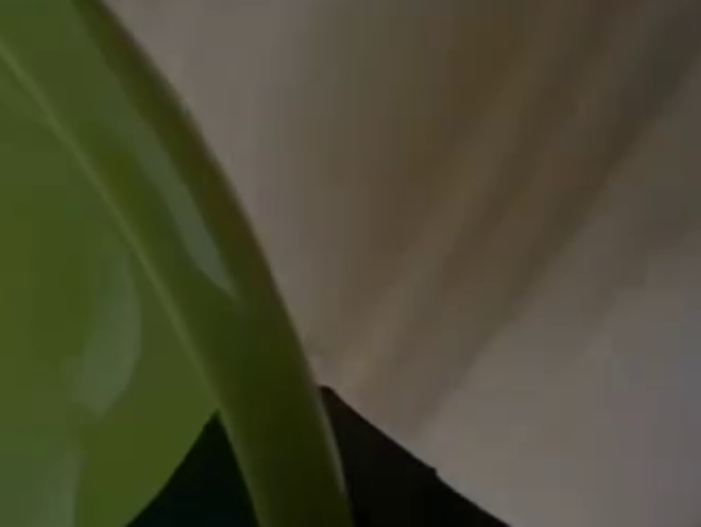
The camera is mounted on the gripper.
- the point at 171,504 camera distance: 6.5 cm
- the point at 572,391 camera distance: 15.2 cm
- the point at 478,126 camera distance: 14.2 cm
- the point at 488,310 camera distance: 15.5 cm
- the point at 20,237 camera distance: 12.7 cm
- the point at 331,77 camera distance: 15.5 cm
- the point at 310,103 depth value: 16.0 cm
